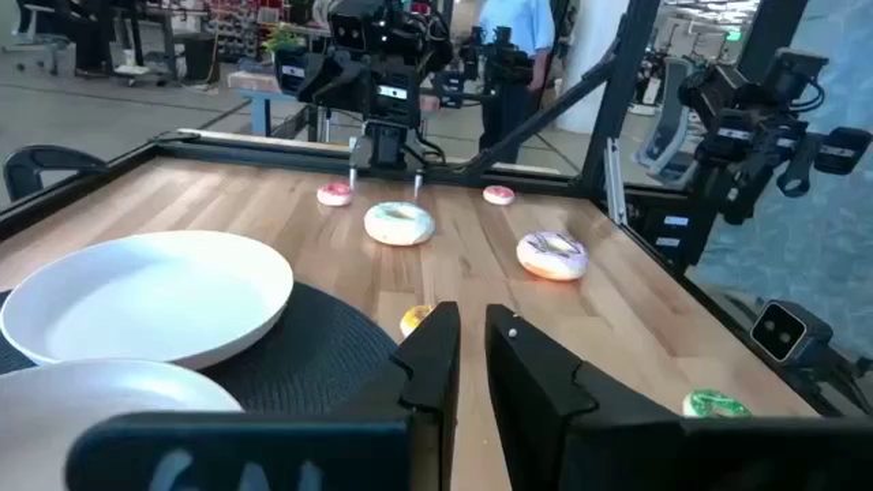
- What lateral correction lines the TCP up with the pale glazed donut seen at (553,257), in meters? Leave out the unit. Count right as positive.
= 0.115
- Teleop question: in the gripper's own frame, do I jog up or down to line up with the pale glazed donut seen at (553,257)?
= down
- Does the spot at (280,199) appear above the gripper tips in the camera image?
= yes
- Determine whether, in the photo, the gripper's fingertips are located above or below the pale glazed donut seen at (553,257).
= below
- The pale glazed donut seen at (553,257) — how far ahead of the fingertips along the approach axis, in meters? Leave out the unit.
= 0.365
